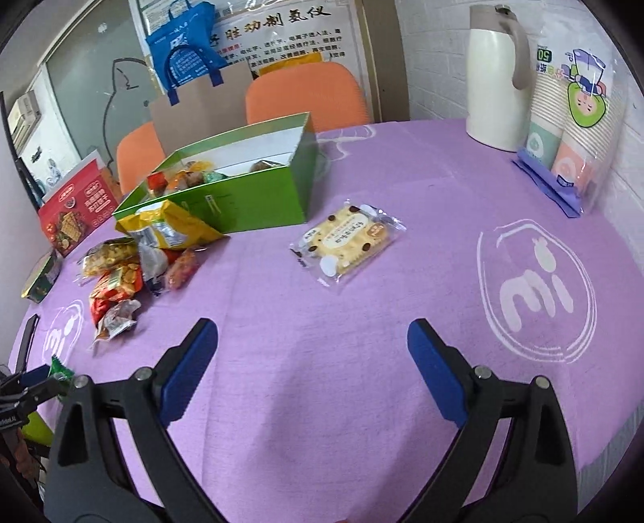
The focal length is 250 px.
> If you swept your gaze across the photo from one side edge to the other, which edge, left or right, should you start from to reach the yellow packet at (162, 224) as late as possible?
Right.
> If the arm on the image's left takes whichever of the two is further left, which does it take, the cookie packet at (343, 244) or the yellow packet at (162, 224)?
The yellow packet.
